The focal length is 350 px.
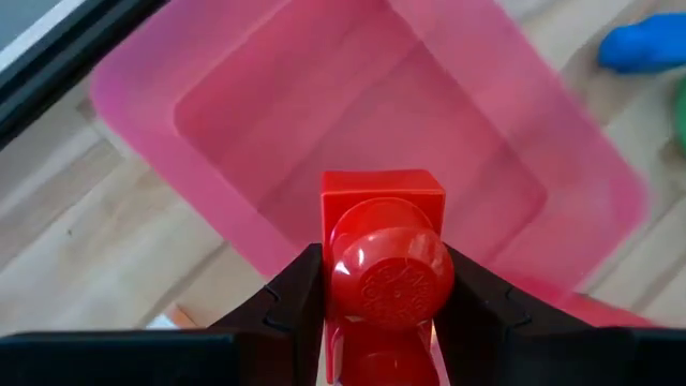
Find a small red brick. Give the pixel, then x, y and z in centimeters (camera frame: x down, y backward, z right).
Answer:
(383, 257), at (1.2, -7.0, 0.7)

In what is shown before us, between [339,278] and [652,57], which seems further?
[652,57]

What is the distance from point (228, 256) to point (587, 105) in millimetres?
287

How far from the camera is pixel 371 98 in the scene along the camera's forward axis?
0.791 ft

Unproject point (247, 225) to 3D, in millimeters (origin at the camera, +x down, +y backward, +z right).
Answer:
(20, -234, -67)

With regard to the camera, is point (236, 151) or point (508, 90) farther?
point (508, 90)

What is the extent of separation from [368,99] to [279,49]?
6.8 centimetres

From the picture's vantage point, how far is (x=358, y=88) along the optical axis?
9.43 inches

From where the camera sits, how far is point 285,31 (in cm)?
23.2

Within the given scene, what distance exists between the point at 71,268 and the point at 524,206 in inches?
12.42

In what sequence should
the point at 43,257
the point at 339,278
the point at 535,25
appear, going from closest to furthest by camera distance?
the point at 339,278 → the point at 43,257 → the point at 535,25

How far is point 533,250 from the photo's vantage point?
261 mm

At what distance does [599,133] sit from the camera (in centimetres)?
26.4

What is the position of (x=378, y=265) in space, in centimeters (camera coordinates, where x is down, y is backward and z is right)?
(1.4, -7.0, 0.7)

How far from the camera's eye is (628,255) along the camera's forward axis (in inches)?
10.69

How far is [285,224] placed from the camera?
23.7cm

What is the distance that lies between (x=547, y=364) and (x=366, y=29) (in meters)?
0.23

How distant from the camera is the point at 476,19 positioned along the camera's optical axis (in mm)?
249
